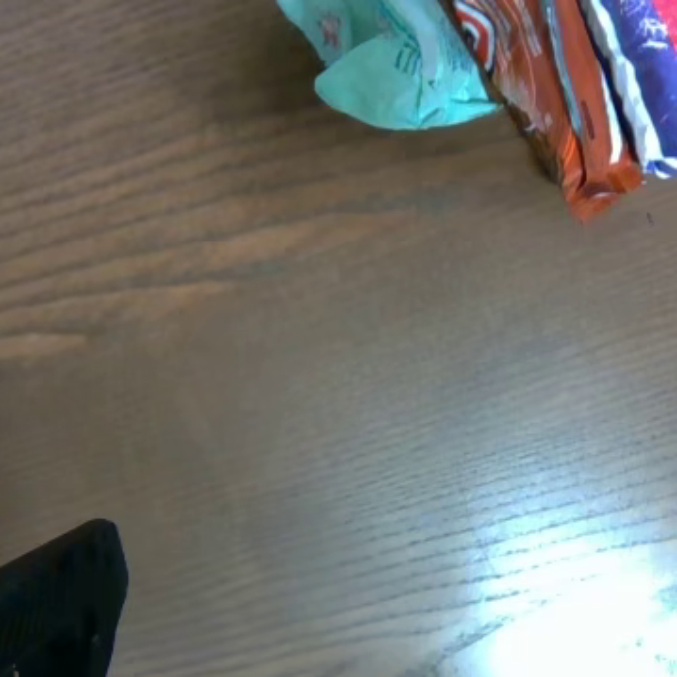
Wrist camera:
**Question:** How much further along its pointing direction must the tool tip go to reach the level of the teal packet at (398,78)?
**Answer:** 17.0 cm

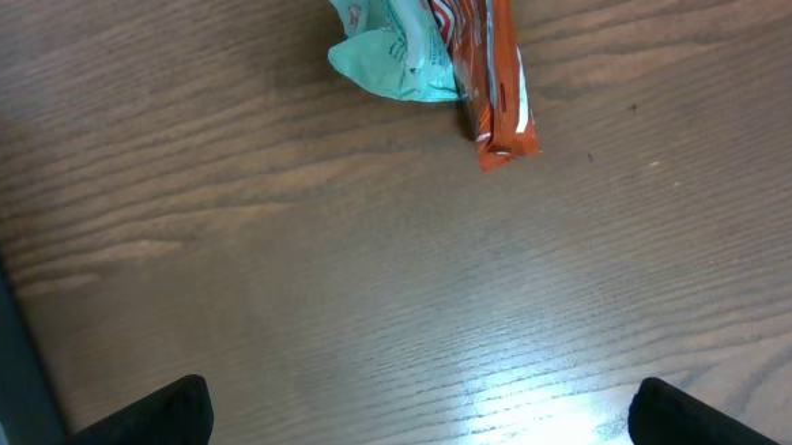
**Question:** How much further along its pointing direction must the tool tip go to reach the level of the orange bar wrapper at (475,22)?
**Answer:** 19.3 cm

